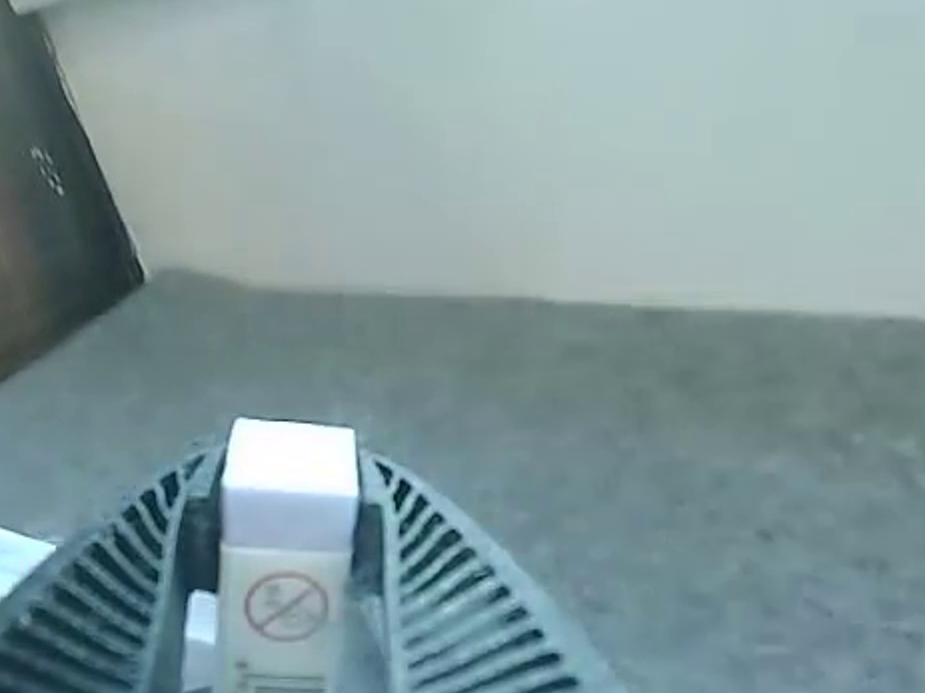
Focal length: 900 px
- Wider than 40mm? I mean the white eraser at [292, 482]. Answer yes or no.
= No.
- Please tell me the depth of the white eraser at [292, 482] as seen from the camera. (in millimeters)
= 114
